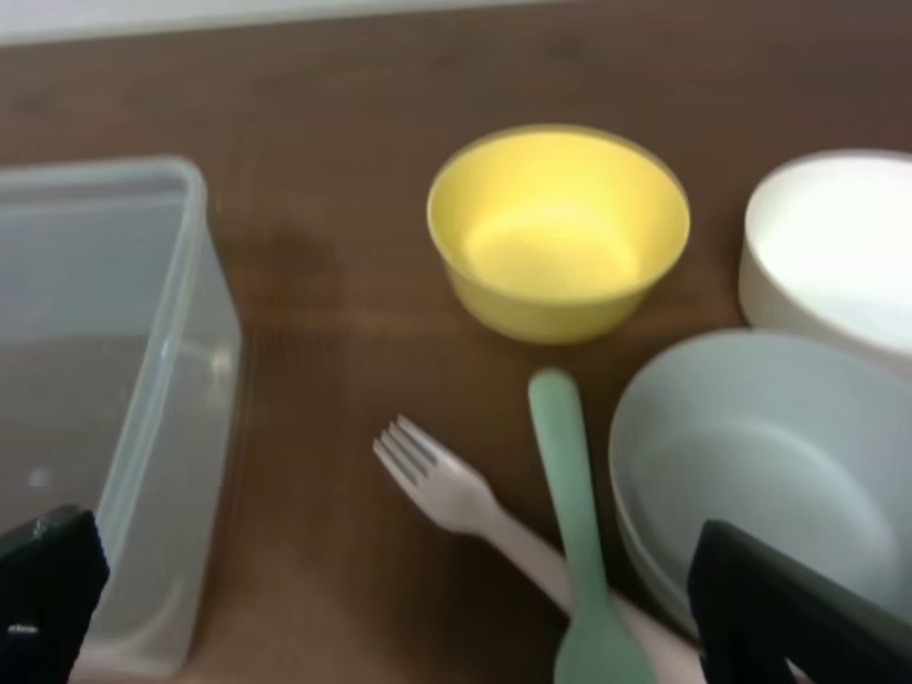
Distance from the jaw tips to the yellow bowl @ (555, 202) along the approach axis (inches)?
Approximately 10.7 in.
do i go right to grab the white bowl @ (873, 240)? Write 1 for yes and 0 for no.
1
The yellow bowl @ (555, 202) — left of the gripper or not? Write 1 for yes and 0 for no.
0
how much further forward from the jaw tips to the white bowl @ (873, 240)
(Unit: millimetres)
226 mm.
